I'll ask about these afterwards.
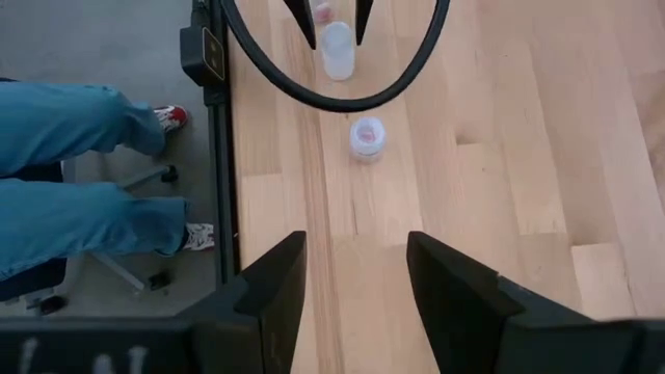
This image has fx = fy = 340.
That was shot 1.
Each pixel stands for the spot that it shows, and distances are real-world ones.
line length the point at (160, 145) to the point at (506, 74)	1.071 meters
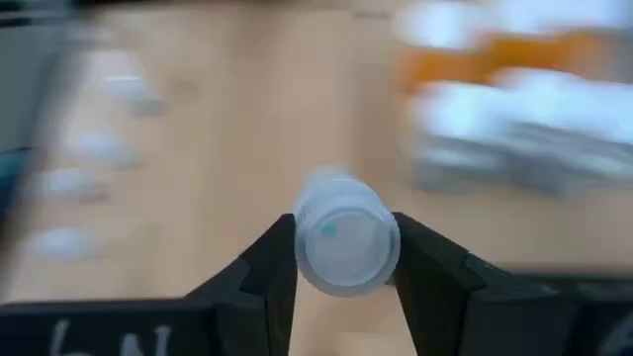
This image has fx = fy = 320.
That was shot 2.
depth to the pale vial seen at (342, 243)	0.096 meters
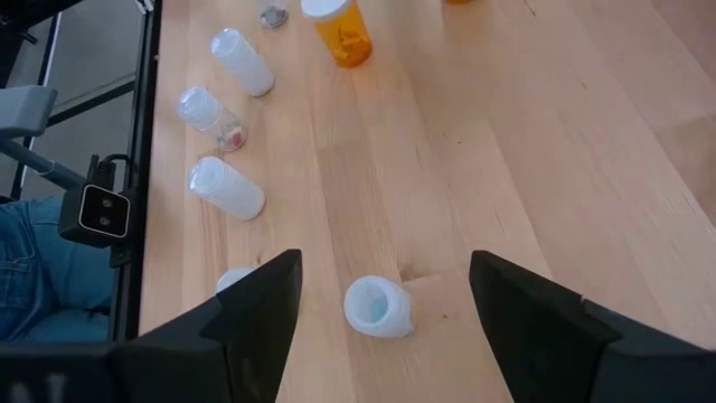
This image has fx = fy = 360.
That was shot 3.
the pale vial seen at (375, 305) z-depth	0.200 meters
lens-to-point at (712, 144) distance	0.228 meters
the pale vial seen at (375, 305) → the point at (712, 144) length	0.235 meters
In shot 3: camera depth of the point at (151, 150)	0.394 meters
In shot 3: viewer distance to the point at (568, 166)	0.250 meters
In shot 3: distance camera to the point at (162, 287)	0.323 meters
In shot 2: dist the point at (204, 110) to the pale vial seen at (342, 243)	0.446 meters
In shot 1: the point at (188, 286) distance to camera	1.148 meters
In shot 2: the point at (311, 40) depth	0.509 meters
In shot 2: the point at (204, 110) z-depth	0.486 meters
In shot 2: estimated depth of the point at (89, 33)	0.576 meters
